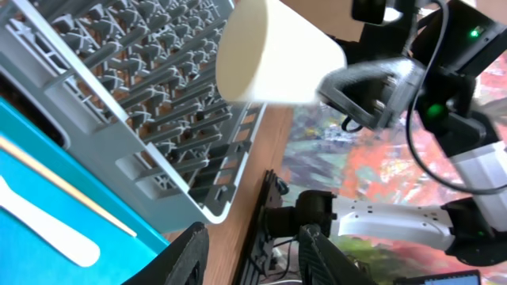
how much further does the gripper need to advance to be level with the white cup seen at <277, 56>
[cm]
Approximately 10.3 cm.
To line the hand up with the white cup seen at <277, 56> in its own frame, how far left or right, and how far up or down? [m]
0.016 m right, 0.049 m up.
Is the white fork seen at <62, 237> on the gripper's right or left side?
Left.
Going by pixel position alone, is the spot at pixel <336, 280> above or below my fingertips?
Below.
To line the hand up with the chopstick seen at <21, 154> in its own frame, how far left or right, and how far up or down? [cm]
21.2 cm left, 4.0 cm down.
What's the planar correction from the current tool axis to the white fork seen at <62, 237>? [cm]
18.1 cm left, 11.4 cm down.
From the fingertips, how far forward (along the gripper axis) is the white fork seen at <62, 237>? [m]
Approximately 0.106 m.
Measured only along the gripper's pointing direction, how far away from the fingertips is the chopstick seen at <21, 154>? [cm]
Approximately 13.3 cm.
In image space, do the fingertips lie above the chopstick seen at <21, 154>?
No.
